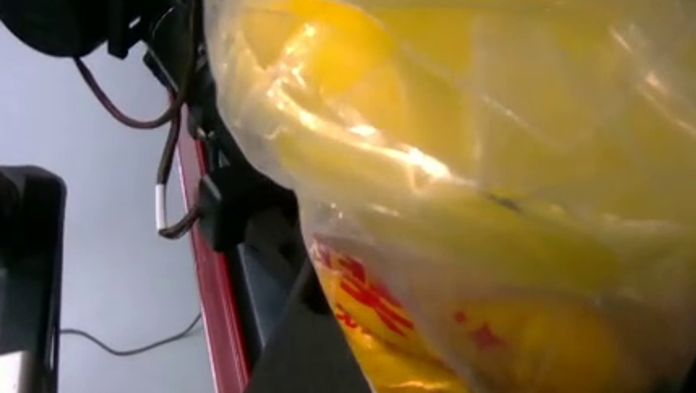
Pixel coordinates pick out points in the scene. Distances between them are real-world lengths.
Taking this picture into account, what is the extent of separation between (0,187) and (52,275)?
0.091 meters

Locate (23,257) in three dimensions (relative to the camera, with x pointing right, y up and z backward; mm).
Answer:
(-282, -52, -502)

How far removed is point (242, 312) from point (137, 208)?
137.8 centimetres

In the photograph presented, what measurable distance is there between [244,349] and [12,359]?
244 millimetres

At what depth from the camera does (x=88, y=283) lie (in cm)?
145.6

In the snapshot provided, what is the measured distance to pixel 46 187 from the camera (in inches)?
21.92

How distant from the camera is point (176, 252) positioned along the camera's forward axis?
147.8 cm

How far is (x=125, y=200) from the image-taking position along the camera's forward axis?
1.611 m

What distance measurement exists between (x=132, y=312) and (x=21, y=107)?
982 millimetres

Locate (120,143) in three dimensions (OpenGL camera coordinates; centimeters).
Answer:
(-70.7, 16.8, -175.7)

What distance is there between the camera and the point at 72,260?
1.507 metres

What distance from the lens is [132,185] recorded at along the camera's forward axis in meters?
1.643

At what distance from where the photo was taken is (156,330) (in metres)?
1.345

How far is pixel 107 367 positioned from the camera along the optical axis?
4.318 ft

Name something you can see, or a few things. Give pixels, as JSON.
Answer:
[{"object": "wrapped lid", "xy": [545, 125]}]
